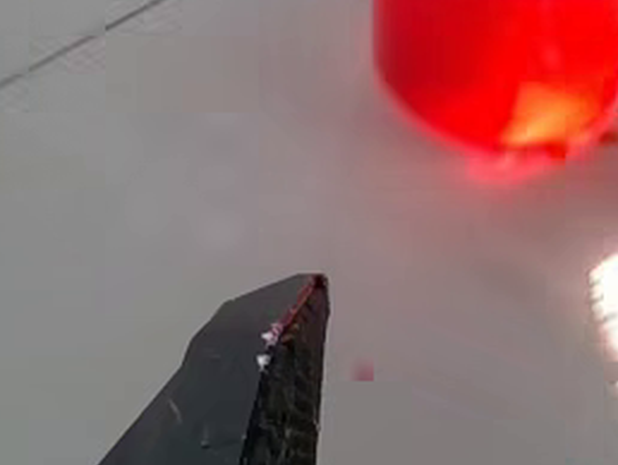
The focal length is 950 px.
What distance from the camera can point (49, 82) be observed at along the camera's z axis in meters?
0.317

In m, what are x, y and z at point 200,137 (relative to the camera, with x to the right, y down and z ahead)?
(-0.033, -0.030, 0.299)

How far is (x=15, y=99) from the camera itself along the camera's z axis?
1.026ft

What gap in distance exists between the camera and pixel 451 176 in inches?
11.24

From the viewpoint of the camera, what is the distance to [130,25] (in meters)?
0.336

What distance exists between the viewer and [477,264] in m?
0.263

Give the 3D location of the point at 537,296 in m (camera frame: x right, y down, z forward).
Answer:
(0.063, 0.018, 0.256)

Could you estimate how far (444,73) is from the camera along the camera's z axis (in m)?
0.281

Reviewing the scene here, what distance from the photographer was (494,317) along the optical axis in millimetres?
252

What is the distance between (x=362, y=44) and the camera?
12.83 inches

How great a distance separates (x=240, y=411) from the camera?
71mm

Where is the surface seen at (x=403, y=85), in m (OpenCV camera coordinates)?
(0.030, -0.047, 0.296)
